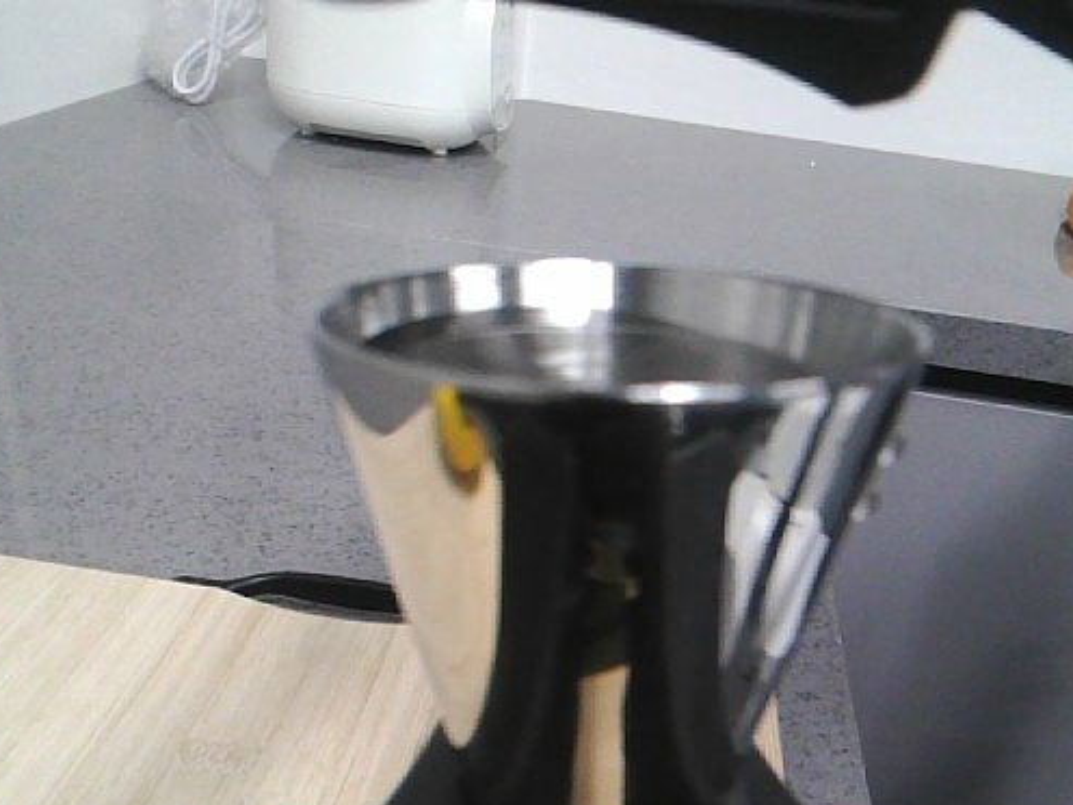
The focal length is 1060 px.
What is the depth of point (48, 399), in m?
0.476
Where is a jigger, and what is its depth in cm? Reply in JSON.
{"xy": [613, 630], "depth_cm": 7.0}
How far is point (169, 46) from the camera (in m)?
1.014
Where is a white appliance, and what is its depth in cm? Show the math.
Position in the image: (392, 70)
Edges: (267, 77), (513, 77)
Size in pixels = 513 - 267 = 246 px
Physical size ~ 21.5 cm
Depth = focal length * physical size / size in pixels = 1060 * 21.5 / 246 = 92.6 cm
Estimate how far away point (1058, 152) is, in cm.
123.1
